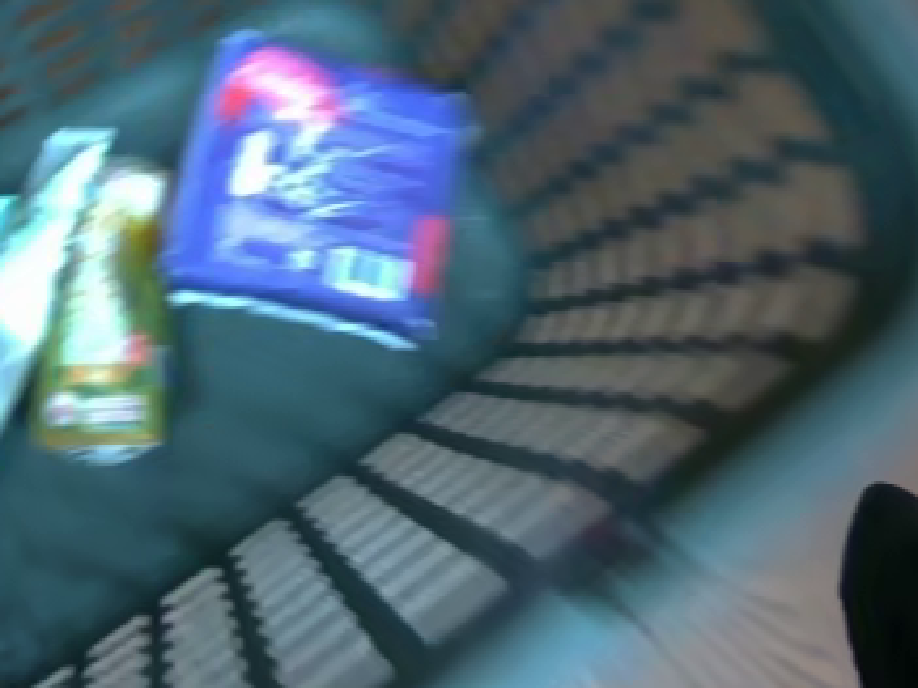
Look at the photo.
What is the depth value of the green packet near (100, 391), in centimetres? roughly 36.6 centimetres
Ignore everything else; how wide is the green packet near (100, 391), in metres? roughly 0.050 metres
